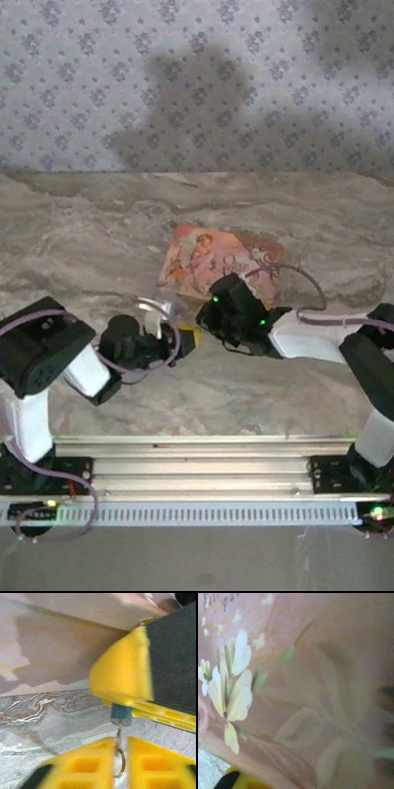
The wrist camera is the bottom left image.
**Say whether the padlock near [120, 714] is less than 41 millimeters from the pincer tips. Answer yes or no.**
yes

